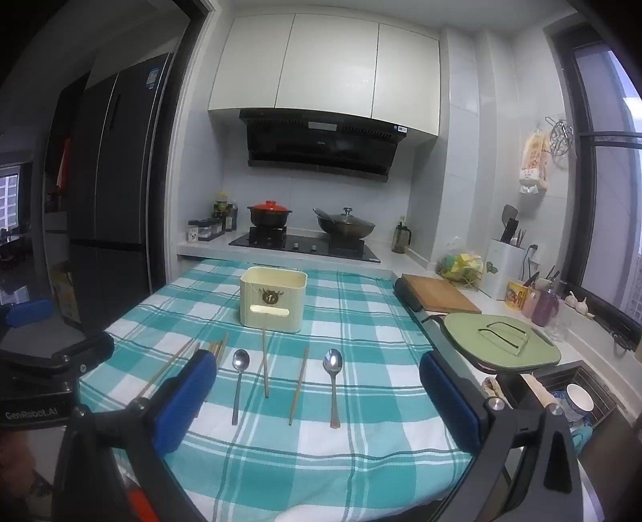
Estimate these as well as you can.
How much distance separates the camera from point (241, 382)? approx. 0.412 meters
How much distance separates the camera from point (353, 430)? approx. 0.337 meters
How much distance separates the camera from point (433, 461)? approx. 0.263 meters
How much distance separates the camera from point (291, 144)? approx. 1.264 meters
